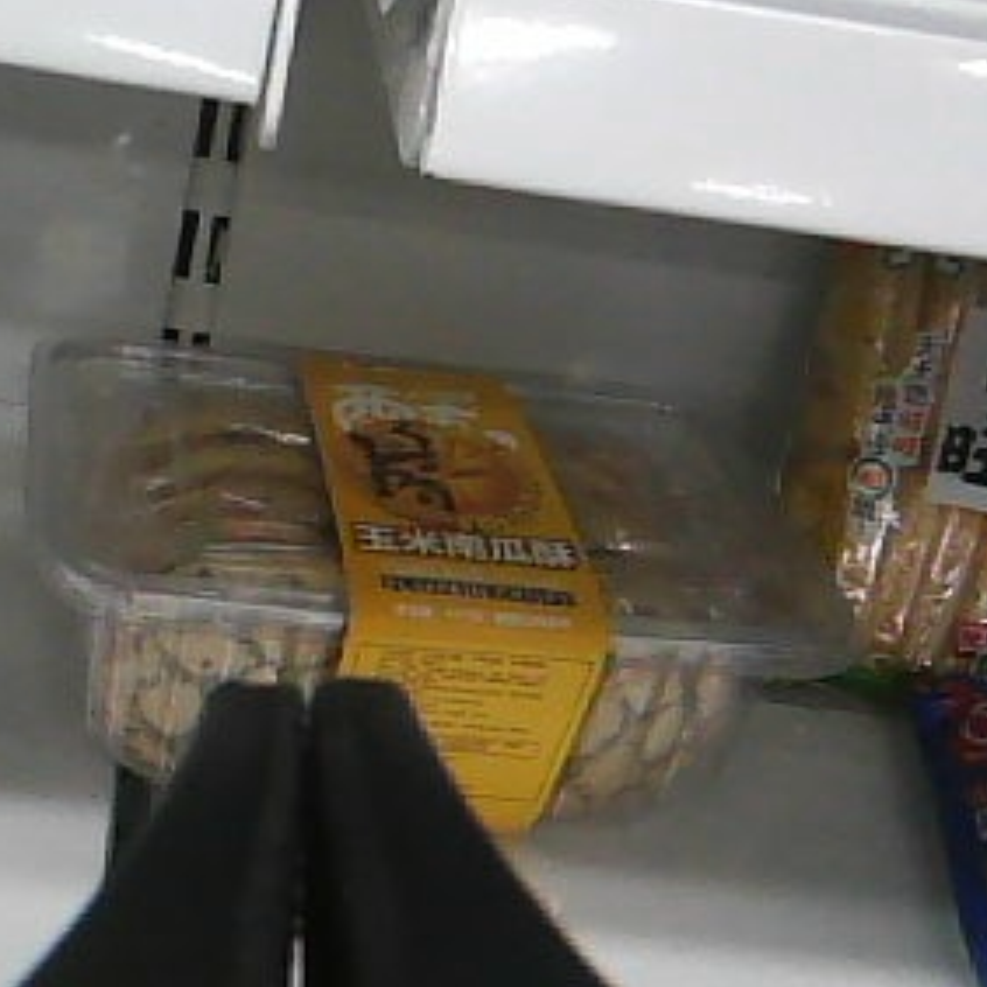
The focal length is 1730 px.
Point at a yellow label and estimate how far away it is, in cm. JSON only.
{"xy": [474, 589], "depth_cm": 46.9}
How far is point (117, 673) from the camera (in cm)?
48.4
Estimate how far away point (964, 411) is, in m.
0.601
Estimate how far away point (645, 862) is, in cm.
52.6
